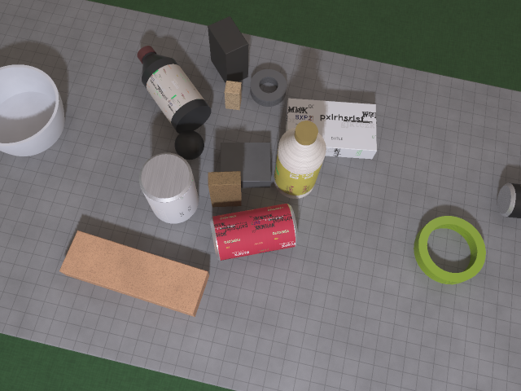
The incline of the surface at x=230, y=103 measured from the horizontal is 90°.
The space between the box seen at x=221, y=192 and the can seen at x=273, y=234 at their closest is 2.1 cm.
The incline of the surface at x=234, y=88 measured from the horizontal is 1°.
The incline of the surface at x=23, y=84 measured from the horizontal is 77°.
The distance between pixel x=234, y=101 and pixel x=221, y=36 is 10.4 cm.
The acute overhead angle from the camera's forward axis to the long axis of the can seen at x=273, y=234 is 74°.
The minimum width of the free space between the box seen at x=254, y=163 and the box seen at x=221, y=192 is 1.1 cm.
